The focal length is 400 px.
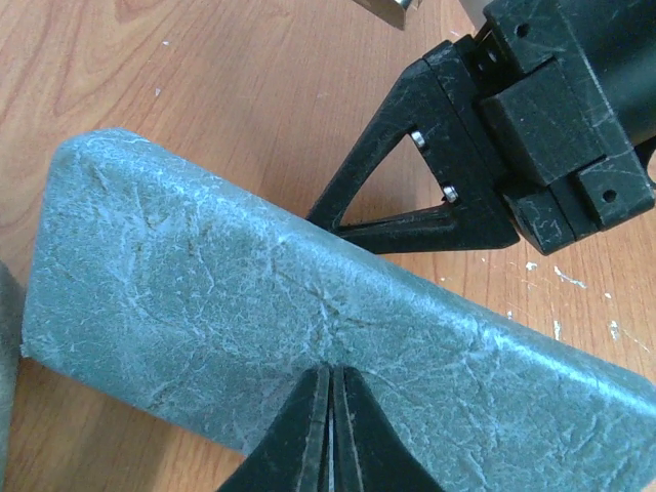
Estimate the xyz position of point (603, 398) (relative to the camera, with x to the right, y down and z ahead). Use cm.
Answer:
(6.7, 3.6, 9.5)

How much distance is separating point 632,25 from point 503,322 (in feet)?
0.291

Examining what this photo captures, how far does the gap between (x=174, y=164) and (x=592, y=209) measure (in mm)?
106

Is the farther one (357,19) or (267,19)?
(357,19)

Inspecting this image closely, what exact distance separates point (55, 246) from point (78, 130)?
9.9cm

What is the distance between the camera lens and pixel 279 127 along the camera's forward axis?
204 millimetres

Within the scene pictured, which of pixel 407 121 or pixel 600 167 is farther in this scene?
pixel 407 121

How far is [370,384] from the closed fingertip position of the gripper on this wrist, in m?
0.010

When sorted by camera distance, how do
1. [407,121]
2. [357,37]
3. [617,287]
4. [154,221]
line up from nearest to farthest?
[154,221] < [407,121] < [617,287] < [357,37]

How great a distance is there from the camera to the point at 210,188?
91 mm

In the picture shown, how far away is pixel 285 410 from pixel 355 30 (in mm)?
256

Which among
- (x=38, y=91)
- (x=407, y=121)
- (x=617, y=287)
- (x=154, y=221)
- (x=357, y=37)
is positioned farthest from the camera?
(x=357, y=37)

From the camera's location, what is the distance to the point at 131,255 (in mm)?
93

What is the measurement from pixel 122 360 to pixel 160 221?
40 millimetres

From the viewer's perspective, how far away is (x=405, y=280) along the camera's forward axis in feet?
0.311

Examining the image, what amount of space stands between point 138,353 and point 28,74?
0.501ft

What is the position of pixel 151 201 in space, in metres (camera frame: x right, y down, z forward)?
(-0.038, -0.010, 0.088)

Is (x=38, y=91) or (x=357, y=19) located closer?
(x=38, y=91)

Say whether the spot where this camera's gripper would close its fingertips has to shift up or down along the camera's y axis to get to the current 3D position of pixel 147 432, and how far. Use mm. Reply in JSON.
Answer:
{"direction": "down", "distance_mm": 25}

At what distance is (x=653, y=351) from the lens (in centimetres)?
20.9

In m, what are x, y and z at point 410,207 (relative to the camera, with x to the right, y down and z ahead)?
(0.044, -0.020, 0.205)

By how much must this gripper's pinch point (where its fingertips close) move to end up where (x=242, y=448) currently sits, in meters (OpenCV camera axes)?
(-0.023, 0.019, 0.012)

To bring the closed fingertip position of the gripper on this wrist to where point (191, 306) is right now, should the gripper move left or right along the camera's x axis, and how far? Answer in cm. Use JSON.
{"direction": "left", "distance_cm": 3.3}

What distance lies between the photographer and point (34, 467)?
11.6 cm

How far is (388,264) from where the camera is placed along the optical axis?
0.099 metres

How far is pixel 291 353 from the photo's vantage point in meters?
0.096

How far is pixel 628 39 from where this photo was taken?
0.108 metres
